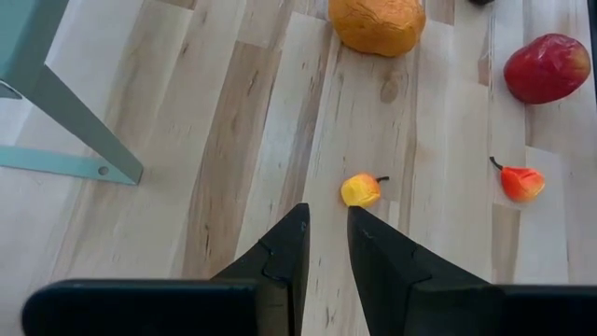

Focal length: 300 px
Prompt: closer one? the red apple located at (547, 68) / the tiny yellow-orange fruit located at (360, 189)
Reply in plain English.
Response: Between the tiny yellow-orange fruit located at (360, 189) and the red apple located at (547, 68), the nearer to the camera turns out to be the tiny yellow-orange fruit.

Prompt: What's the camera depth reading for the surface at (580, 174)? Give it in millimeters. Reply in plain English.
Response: Relative to the camera, the surface at (580, 174) sits at a depth of 317 millimeters.

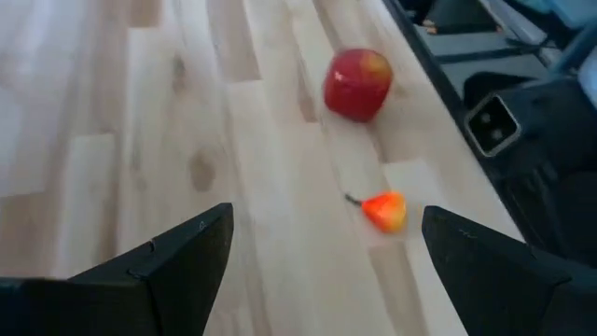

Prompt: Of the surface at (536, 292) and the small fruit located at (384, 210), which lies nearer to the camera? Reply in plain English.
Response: Of the small fruit located at (384, 210) and the surface at (536, 292), the one nearer the lens is the surface at (536, 292).

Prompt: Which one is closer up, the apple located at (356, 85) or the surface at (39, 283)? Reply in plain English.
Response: Looking at the apple located at (356, 85) and the surface at (39, 283), what sits nearer the lens is the surface at (39, 283).

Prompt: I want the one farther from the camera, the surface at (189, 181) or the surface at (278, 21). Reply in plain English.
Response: Of the surface at (189, 181) and the surface at (278, 21), the more distant from the viewpoint is the surface at (278, 21).

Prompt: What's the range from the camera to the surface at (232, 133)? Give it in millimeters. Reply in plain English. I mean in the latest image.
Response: The surface at (232, 133) appears at a camera distance of 280 millimeters.

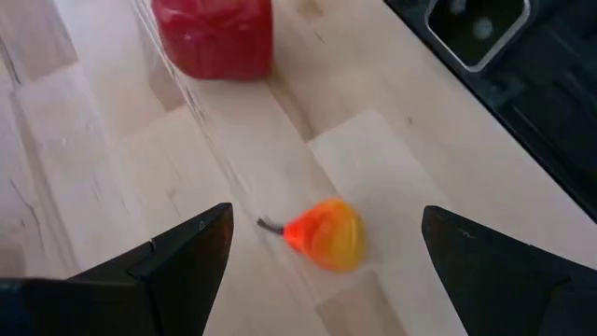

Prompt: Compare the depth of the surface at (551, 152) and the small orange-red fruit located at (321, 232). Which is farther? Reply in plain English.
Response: Of the surface at (551, 152) and the small orange-red fruit located at (321, 232), the camera is farther from the surface at (551, 152).

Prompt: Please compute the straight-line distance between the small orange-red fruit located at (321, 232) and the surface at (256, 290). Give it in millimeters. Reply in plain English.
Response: A straight line from the small orange-red fruit located at (321, 232) to the surface at (256, 290) would be 44 millimeters long.

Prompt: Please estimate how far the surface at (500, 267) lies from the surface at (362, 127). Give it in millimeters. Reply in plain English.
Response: Between the surface at (500, 267) and the surface at (362, 127), the distance is 104 millimeters.

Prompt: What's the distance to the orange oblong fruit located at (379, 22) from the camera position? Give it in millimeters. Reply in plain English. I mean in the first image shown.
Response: Looking through the camera, the orange oblong fruit located at (379, 22) is about 261 millimeters away.

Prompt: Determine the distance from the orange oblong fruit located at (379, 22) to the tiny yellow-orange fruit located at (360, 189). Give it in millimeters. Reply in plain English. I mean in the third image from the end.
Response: A string stretched from the orange oblong fruit located at (379, 22) to the tiny yellow-orange fruit located at (360, 189) would measure 146 millimeters.

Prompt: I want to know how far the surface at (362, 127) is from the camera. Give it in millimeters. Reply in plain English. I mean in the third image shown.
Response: Seen from the camera, the surface at (362, 127) lies at a depth of 163 millimeters.

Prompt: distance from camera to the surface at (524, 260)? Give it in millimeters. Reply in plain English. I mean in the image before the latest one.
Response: The surface at (524, 260) is at a depth of 66 millimeters.

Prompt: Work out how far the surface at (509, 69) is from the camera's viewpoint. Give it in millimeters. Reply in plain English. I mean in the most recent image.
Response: From where the picture was taken, the surface at (509, 69) is about 149 millimeters away.

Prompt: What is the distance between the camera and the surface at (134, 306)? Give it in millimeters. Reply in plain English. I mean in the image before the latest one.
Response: The distance from the camera to the surface at (134, 306) is 55 millimeters.

